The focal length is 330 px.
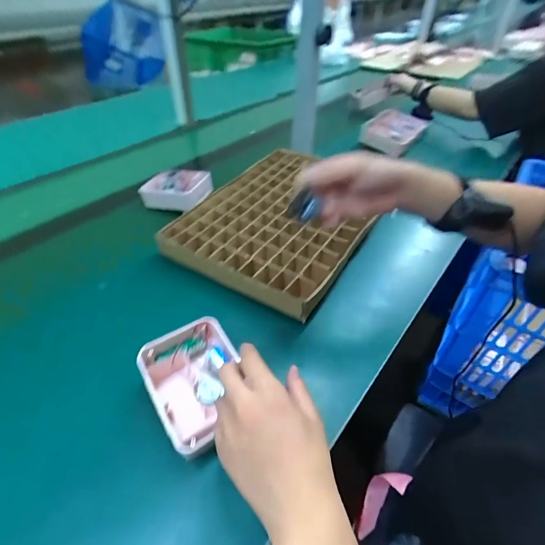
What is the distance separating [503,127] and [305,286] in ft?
2.859

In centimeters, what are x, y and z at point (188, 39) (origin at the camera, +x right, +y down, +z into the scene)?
(-50.1, -139.8, 196.0)

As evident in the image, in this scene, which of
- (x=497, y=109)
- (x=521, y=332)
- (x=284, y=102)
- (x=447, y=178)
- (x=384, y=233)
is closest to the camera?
(x=447, y=178)

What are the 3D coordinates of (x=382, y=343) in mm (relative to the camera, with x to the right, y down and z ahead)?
(188, 123, 562)

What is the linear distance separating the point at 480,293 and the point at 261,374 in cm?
43.2

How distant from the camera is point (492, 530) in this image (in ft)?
0.713

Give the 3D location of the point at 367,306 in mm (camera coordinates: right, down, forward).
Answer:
(170, 61, 584)

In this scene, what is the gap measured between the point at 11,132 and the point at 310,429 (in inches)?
49.90

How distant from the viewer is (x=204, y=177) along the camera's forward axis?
689 mm

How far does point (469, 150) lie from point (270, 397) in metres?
1.050

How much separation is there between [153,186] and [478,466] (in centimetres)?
67.6

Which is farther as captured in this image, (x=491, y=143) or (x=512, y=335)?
(x=491, y=143)

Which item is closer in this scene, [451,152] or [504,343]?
[504,343]

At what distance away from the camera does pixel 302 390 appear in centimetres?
30.1

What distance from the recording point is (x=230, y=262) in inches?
19.97

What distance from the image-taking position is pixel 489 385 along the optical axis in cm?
62.6

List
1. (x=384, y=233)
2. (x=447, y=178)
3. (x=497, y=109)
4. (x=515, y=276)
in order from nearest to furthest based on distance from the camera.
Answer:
(x=447, y=178) < (x=515, y=276) < (x=384, y=233) < (x=497, y=109)

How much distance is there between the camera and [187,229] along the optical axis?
549 mm

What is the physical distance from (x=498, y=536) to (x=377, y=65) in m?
2.392

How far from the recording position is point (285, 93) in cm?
151.9

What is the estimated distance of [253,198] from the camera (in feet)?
2.080

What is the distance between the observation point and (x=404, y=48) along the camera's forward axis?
2.308 meters

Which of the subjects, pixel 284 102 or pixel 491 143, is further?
pixel 284 102
